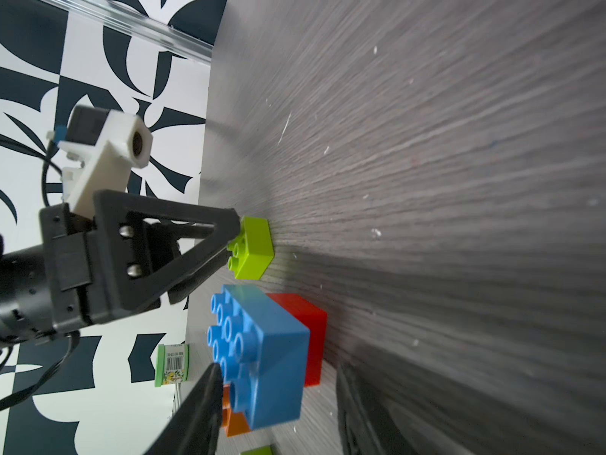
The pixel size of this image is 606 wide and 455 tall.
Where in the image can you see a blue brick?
(269,354)

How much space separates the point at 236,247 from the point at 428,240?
126 mm

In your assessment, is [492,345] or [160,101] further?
[160,101]

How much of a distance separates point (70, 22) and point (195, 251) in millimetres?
696

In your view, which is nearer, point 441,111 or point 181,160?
point 441,111

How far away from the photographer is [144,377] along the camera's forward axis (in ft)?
1.87

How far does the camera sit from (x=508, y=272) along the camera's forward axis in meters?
0.06

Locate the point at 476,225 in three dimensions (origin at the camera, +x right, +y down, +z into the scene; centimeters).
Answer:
(4.3, -0.1, 6.6)

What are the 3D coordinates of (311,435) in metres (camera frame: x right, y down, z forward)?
(0.004, 0.091, 0.119)

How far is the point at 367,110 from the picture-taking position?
105mm

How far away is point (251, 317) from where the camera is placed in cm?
9.2

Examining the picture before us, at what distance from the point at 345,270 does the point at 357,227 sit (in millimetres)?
18

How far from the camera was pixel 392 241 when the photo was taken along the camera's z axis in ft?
0.29

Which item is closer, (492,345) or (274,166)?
(492,345)

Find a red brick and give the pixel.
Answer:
(316, 341)

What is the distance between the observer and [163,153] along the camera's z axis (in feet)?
1.96

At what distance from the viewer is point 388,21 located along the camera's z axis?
10.0cm

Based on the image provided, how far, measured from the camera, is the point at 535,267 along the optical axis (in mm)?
56

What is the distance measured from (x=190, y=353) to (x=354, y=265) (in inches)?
19.86
